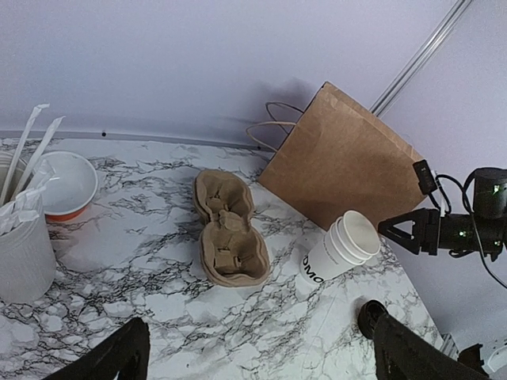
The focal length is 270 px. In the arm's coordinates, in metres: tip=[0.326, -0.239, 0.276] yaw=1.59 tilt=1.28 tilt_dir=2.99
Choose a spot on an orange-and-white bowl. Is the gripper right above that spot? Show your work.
Orange-and-white bowl: pixel (71, 189)
Spot straight below the gripper: (153, 377)
Error right in the image ≈ -0.187 m
Error up in the image ≈ 0.218 m
Image right, in the arm's axes = (cos(yaw), sin(yaw)) = (cos(1.59), sin(1.59)) = (-0.019, 1.000)
Image up, in the arm's axes = (-sin(yaw), cos(yaw)) = (-1.000, -0.019)
Move = error right · image right + error up · image up = -0.187 · (-0.019, 1.000) + 0.218 · (-1.000, -0.019) = (-0.214, -0.191) m
Target = tip + move = (0.326, -0.239) + (-0.214, -0.191) = (0.112, -0.430) m
Length of the move = √((-0.214)² + (-0.191)²) = 0.287 m
Lined up (within 0.02 m)? 0.287 ≥ 0.02, so no
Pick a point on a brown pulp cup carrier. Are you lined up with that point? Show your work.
Brown pulp cup carrier: pixel (234, 259)
Spot straight below the gripper: (153, 377)
Error right in the image ≈ 0.093 m
Error up in the image ≈ 0.201 m
Image right, in the arm's axes = (cos(yaw), sin(yaw)) = (cos(1.59), sin(1.59)) = (-0.019, 1.000)
Image up, in the arm's axes = (-sin(yaw), cos(yaw)) = (-1.000, -0.019)
Move = error right · image right + error up · image up = 0.093 · (-0.019, 1.000) + 0.201 · (-1.000, -0.019) = (-0.203, 0.089) m
Target = tip + move = (0.326, -0.239) + (-0.203, 0.089) = (0.123, -0.150) m
Length of the move = √((-0.203)² + 0.089²) = 0.222 m
Lined up (within 0.02 m)? 0.222 ≥ 0.02, so no
